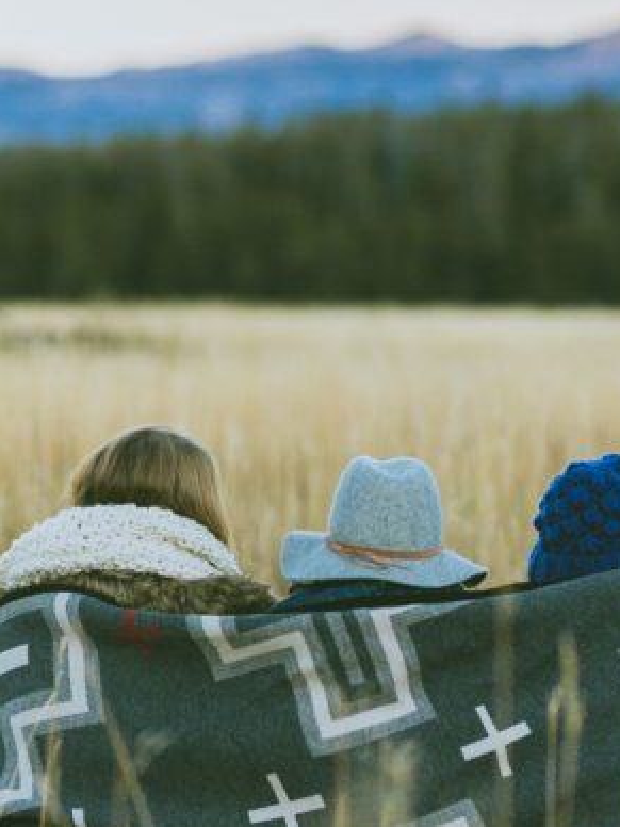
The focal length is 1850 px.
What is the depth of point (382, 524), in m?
3.268
